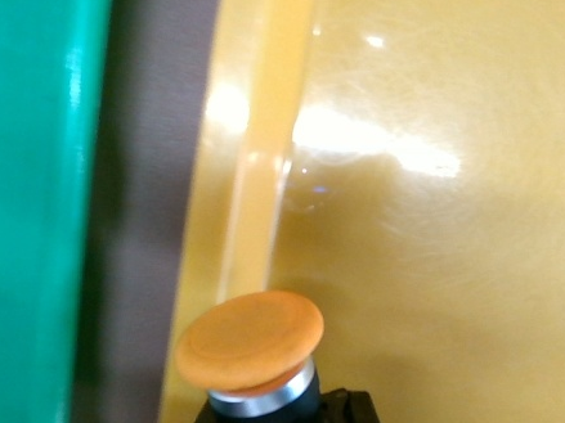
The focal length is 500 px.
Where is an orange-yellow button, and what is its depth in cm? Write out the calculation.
Pixel: (254, 340)
Opposite edges: (179, 342), (318, 342)
Apparent size = 318 - 179 = 139 px
Real size: about 3.7 cm
Distance from the camera = focal length * real size / apparent size = 500 * 3.7 / 139 = 13.3 cm
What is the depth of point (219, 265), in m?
0.15
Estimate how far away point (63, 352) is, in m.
0.16
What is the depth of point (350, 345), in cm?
18.5
